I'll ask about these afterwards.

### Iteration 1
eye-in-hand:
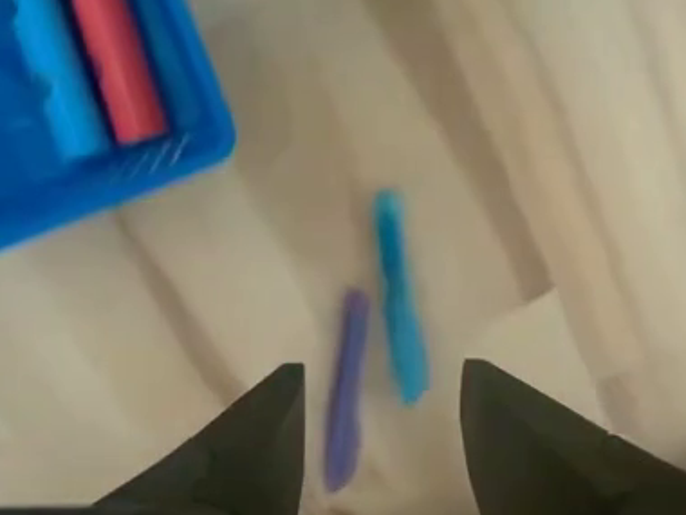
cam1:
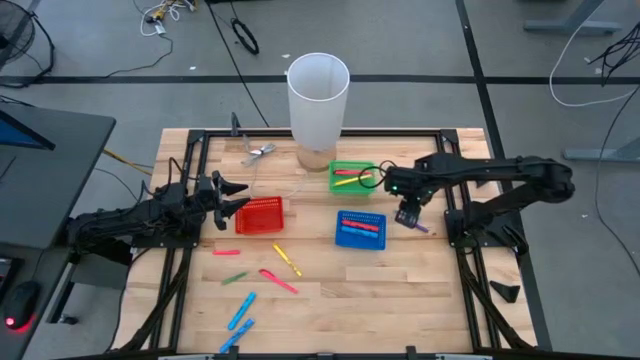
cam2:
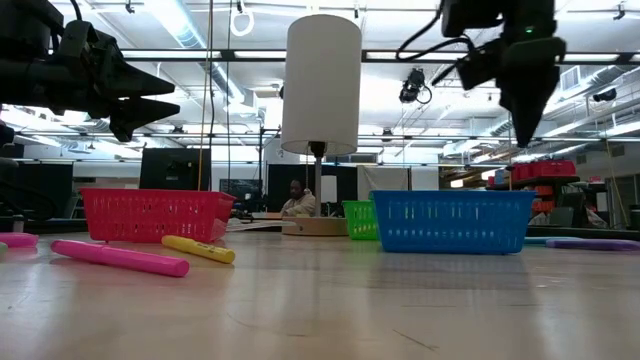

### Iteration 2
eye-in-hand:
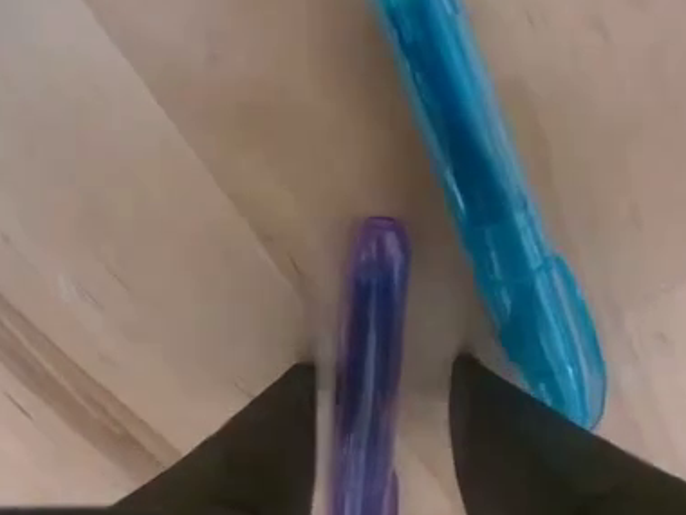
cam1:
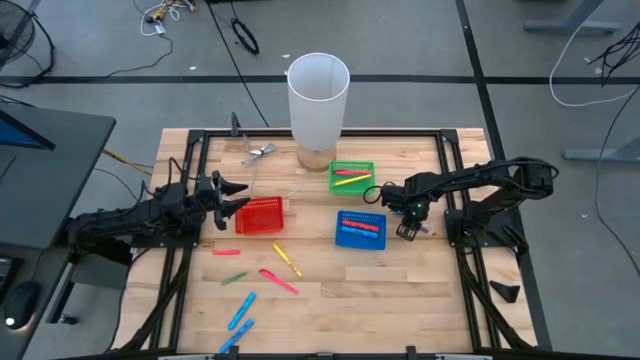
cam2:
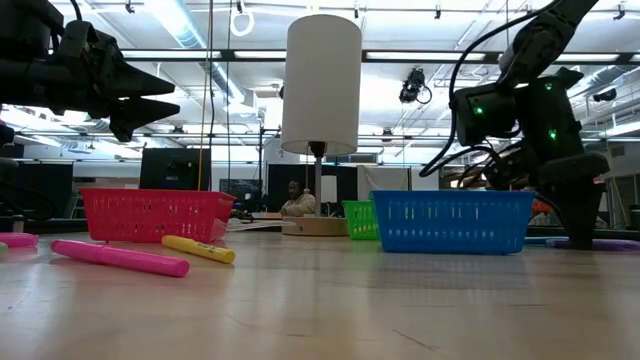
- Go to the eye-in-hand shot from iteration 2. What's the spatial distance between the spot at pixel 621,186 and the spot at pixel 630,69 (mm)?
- approx. 18 mm
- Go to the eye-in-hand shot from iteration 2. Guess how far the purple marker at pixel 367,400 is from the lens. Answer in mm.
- approx. 105 mm
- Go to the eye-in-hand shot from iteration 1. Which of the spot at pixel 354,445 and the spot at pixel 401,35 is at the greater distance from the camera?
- the spot at pixel 354,445
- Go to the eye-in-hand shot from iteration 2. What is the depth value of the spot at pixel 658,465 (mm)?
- approx. 125 mm
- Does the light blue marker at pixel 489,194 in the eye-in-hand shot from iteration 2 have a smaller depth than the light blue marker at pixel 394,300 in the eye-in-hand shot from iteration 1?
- yes
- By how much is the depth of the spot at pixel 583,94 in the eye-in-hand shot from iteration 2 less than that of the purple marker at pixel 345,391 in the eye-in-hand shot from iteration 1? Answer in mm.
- 160 mm
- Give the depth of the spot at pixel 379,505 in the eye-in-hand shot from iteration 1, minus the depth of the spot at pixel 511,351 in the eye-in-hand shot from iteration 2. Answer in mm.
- 166 mm
